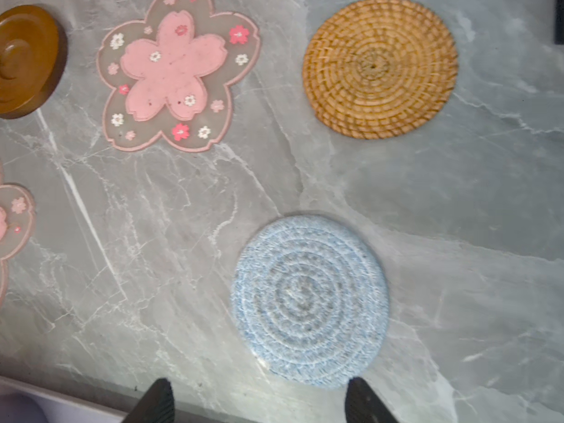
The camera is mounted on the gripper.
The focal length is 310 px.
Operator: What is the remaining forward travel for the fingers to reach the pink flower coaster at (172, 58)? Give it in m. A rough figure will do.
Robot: 0.24
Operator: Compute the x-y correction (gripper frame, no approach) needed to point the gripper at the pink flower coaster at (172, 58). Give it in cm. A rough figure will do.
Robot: left 7, up 8
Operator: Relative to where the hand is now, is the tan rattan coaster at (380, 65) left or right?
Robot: right
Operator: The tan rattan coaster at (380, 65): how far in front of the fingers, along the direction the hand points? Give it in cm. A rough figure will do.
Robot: 18
